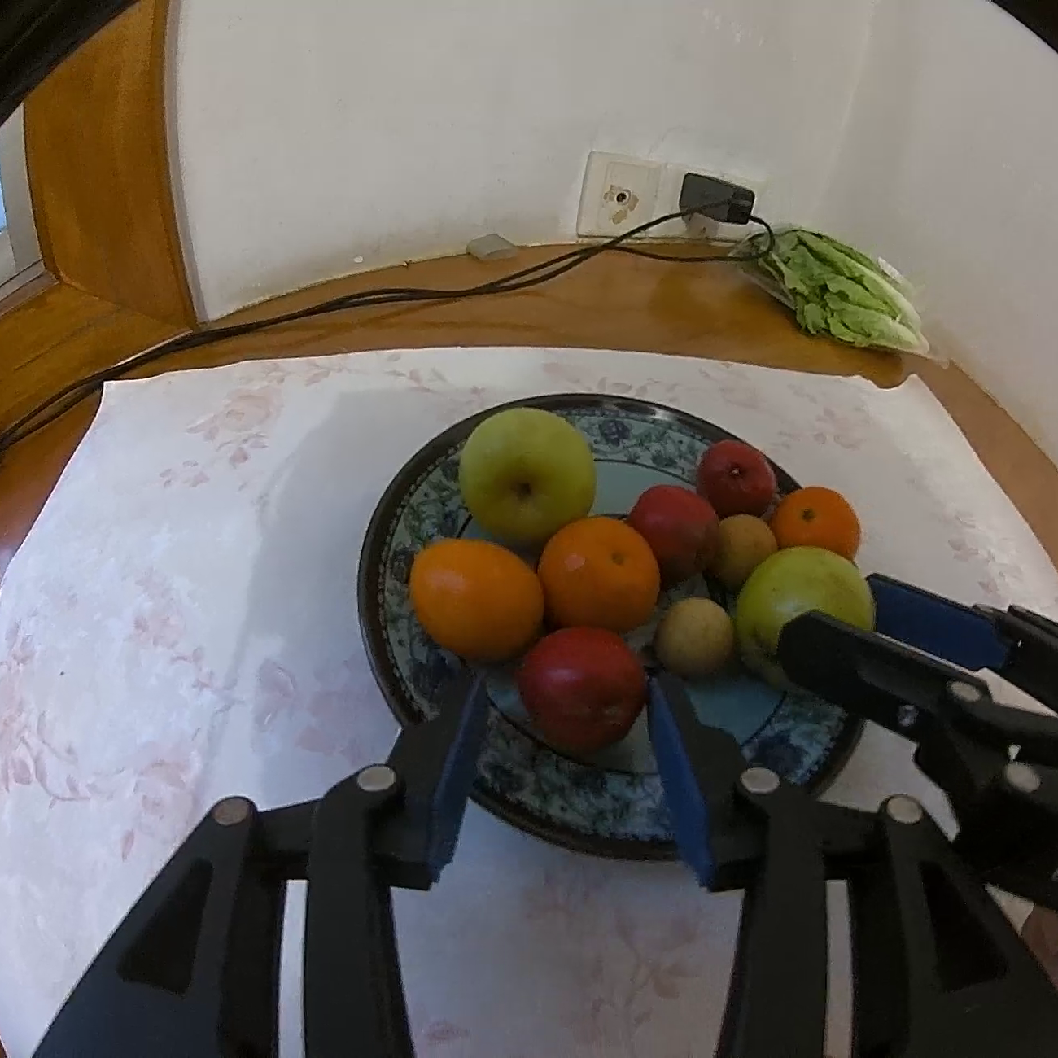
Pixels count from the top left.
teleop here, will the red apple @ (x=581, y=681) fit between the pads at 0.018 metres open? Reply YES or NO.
NO
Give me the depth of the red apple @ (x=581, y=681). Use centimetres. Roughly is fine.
I'd estimate 11 centimetres.
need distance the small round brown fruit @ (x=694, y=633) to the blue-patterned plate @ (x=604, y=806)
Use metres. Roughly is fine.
approx 0.05 metres
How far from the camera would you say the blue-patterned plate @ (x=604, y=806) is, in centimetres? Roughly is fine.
Depth: 12 centimetres.
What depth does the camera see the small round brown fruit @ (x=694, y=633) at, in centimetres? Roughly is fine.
The camera is 14 centimetres from the small round brown fruit @ (x=694, y=633).
